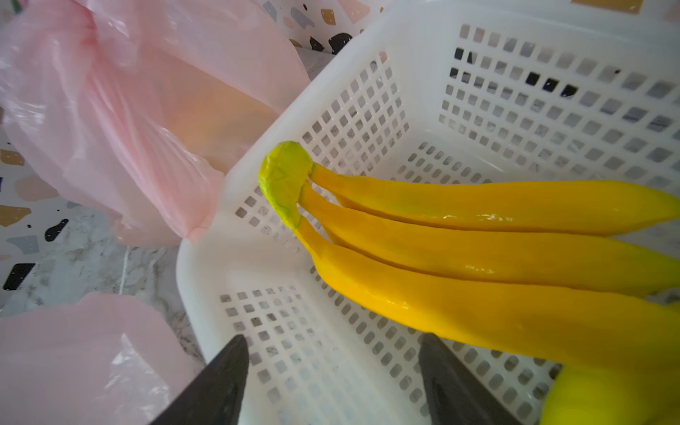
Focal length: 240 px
How far is the yellow banana @ column 591, row 263 displaced sideways from the gripper fingers?
Around 5.2 inches to the right.
How far must the jaws travel forward to reach the level of the bag @ column 145, row 89?
4.6 inches along the approach axis.
Determine the lateral and vertical displacement of the end effector required to align it with the bag @ column 145, row 89 in the tool frame.
Go 5.2 inches to the left and 3.3 inches up.
Along the tool's pointing axis, how far past the tip is the white basket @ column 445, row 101?
7.0 inches from the fingertips.
